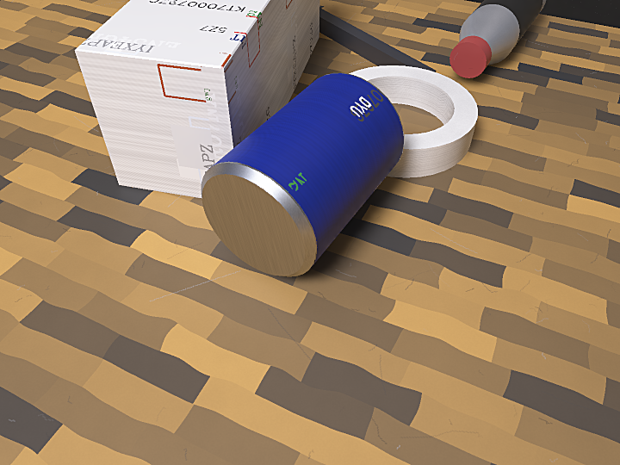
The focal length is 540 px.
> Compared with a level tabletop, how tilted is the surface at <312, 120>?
approx. 5°
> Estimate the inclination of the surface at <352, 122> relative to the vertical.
approx. 58°
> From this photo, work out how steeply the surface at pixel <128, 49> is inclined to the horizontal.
approx. 0°
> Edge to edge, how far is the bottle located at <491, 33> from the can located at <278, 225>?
approx. 14.5cm
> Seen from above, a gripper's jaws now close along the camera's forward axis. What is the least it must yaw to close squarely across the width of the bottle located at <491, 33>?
approx. 58°
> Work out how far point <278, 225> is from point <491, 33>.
approx. 28.1cm
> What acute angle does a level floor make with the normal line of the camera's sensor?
approx. 46°
